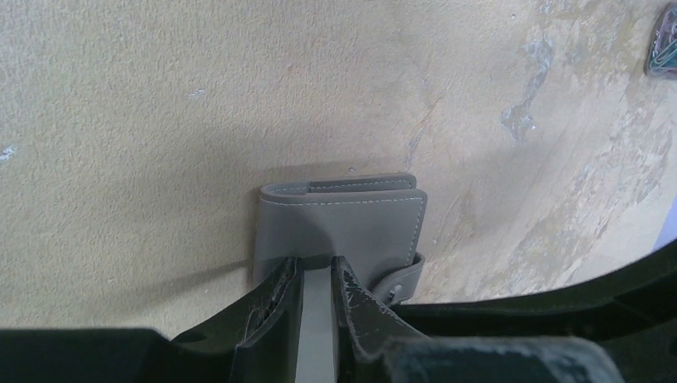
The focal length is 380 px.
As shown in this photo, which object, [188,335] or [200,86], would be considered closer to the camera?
[188,335]

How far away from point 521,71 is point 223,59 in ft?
0.54

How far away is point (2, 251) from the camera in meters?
0.11

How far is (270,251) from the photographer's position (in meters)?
0.14

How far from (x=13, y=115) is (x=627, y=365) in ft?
0.56

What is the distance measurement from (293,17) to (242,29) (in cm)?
1.9

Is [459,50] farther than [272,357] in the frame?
Yes

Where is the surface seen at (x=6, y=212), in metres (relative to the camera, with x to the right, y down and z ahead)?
(-0.094, 0.006, 0.104)

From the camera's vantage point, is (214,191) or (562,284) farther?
(562,284)

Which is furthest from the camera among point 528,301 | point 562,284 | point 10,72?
point 562,284

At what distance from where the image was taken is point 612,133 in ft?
0.96

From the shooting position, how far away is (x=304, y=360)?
171 millimetres

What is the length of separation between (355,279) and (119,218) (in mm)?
79

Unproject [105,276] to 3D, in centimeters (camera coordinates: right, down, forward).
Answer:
(-7.9, 2.8, 12.4)

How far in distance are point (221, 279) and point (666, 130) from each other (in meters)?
0.42

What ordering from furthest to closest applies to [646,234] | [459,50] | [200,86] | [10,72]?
[646,234] > [459,50] > [200,86] > [10,72]

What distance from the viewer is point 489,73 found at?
0.19m

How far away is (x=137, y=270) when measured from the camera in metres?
0.13

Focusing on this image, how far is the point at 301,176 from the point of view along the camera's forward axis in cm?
15.3

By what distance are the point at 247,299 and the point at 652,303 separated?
12.0 centimetres

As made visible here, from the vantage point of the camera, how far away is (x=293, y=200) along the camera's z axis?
0.14m

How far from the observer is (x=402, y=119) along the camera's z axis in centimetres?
17.3

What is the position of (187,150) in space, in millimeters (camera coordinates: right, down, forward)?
(-51, -14, 125)
